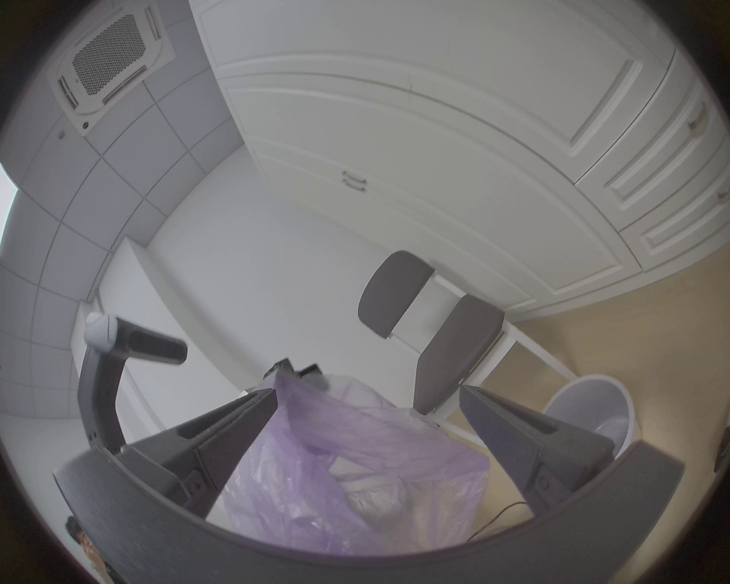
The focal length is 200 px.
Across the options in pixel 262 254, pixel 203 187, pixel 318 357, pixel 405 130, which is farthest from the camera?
pixel 203 187

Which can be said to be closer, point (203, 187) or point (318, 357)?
point (318, 357)

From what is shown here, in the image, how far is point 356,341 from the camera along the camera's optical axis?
114.0 cm

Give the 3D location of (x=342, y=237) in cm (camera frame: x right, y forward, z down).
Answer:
(-14.8, 129.5, -37.3)

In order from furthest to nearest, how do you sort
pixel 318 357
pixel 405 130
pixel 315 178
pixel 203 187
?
pixel 203 187, pixel 318 357, pixel 315 178, pixel 405 130

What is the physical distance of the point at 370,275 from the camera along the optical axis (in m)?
1.241

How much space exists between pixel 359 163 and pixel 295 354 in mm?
1037

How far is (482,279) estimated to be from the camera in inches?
31.62

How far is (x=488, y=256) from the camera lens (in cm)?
66.6

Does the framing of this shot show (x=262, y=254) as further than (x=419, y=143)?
Yes

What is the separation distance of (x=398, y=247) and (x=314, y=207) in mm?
569

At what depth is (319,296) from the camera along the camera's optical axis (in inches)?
47.16

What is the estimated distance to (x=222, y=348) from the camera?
3.477 feet

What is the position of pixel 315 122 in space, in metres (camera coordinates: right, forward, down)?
(-0.174, 0.543, -0.598)

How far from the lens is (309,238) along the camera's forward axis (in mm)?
1290

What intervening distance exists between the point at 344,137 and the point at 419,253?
60.8 cm

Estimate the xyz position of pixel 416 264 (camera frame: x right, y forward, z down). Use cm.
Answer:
(21.4, 79.4, -11.7)

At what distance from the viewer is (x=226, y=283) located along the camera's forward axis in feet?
3.948

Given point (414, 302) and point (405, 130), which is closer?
point (405, 130)

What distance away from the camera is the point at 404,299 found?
820 millimetres

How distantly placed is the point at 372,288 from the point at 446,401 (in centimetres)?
53.2

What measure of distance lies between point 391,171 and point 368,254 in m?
0.697

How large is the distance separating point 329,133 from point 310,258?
2.623 feet
